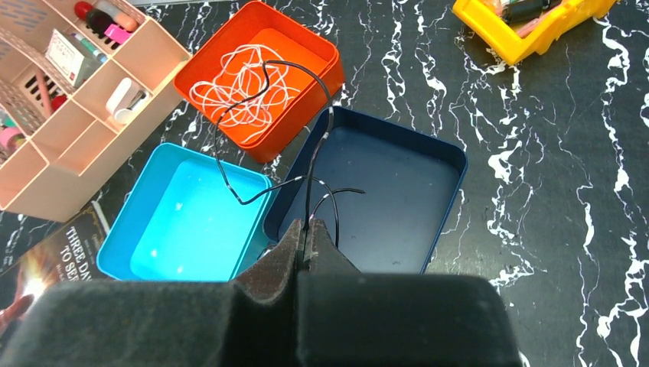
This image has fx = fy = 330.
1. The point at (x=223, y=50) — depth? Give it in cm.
51.4 centimeters.
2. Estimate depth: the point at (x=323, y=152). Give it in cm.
45.4 centimeters.
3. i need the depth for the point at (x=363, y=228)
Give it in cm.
41.1 centimeters.
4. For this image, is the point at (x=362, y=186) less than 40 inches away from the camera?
Yep.
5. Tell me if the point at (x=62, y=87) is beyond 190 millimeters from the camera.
Yep.
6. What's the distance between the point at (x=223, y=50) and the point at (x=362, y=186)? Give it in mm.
309 millimeters.
